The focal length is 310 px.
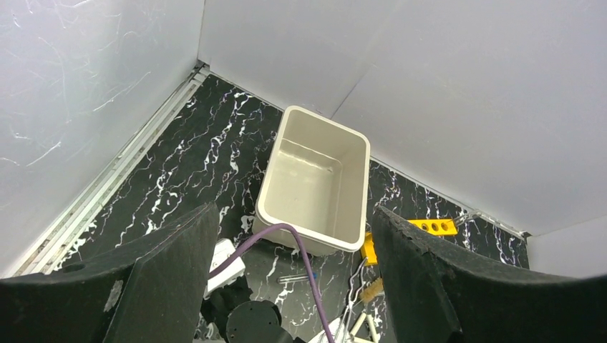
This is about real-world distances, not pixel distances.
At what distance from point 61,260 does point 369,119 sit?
73.9 cm

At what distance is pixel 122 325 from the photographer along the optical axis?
0.070m

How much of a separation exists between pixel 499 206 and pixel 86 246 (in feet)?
3.543

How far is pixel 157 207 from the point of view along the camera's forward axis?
0.613m

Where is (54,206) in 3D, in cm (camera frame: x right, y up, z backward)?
(-42.2, -5.6, -53.0)

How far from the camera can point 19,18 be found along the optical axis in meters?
0.318

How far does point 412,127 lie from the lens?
82.2 centimetres

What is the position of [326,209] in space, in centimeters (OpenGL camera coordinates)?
(7.0, -8.5, -75.1)

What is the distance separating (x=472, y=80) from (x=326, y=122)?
0.337m

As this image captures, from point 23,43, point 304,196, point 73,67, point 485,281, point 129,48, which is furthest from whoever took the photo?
point 304,196

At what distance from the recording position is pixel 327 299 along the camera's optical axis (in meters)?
0.653

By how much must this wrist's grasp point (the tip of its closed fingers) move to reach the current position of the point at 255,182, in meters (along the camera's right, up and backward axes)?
(-0.096, -0.001, -0.575)

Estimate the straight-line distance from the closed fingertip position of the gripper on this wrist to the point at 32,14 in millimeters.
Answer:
385

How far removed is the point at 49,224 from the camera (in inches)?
21.01

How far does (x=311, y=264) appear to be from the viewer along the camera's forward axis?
678mm

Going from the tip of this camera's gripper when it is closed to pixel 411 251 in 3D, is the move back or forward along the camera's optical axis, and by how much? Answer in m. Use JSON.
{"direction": "back", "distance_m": 0.050}

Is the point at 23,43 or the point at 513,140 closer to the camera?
the point at 23,43

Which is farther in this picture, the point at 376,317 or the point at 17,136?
the point at 376,317

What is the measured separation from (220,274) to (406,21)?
598 mm

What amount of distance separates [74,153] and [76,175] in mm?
55

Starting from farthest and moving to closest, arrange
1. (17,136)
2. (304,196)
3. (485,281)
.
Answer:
1. (304,196)
2. (17,136)
3. (485,281)

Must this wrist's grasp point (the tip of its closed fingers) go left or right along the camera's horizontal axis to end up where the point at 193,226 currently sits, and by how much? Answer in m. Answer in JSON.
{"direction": "left", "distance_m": 0.037}

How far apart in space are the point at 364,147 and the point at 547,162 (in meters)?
0.494

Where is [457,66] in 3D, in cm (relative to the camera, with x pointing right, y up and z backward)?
(35.0, 23.6, -67.1)

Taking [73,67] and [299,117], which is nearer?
[73,67]

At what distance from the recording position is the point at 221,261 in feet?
1.240

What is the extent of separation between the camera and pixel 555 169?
0.795 meters
